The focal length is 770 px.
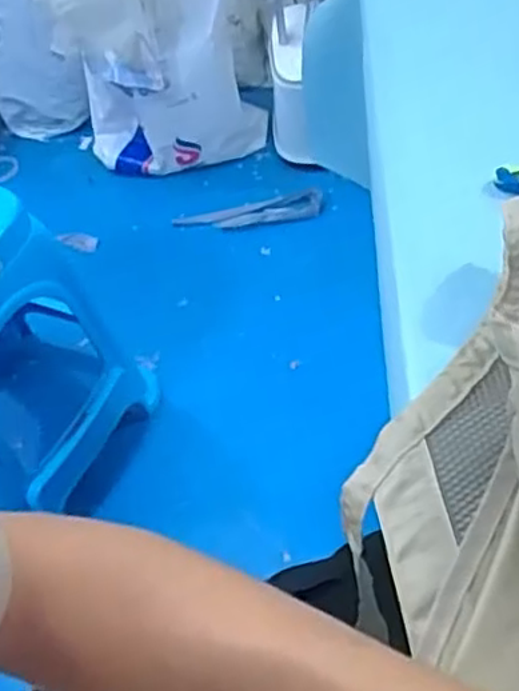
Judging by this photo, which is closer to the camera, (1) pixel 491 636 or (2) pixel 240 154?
(1) pixel 491 636

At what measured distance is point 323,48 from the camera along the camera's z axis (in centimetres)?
131.6

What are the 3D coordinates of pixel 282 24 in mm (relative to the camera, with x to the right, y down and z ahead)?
(48, -712, 1641)

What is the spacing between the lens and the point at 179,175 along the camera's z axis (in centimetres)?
170.4

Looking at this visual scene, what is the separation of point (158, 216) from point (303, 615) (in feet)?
4.515

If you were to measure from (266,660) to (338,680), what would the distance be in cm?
2.8

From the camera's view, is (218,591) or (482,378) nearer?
(218,591)

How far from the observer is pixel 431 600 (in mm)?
344

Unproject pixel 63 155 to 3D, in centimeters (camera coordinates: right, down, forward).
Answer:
(-46.5, -45.6, 184.9)

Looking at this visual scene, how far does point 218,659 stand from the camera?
12.35 inches

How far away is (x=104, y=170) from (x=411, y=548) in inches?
61.32

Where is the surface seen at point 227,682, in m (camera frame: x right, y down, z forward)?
(-0.011, 0.125, 0.312)

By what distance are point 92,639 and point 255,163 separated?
4.850 feet

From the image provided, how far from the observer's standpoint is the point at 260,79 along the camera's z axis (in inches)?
74.69

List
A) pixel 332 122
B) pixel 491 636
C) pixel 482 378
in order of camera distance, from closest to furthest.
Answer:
pixel 491 636
pixel 482 378
pixel 332 122

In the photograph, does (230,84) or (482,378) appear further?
(230,84)

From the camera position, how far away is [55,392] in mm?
1424

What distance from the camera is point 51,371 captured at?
1438 mm

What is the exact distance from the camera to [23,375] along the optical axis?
1.432 meters

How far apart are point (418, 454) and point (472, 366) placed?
2.27 inches

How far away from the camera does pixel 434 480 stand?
1.238ft

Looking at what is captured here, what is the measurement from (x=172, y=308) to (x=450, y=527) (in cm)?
121.0

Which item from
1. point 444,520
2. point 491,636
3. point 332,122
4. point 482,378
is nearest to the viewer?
point 491,636
